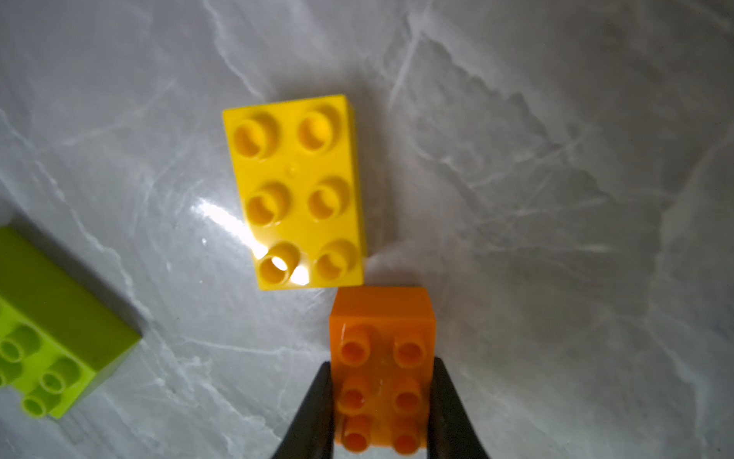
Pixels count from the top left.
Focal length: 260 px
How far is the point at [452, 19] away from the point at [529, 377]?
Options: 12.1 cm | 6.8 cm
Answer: 12.1 cm
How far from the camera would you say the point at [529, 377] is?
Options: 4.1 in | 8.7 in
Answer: 4.1 in
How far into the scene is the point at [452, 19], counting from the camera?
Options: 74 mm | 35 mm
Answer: 74 mm
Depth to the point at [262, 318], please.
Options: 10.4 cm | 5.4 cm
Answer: 10.4 cm
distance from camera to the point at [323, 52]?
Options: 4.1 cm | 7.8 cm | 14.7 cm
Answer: 7.8 cm
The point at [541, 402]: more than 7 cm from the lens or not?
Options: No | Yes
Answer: Yes
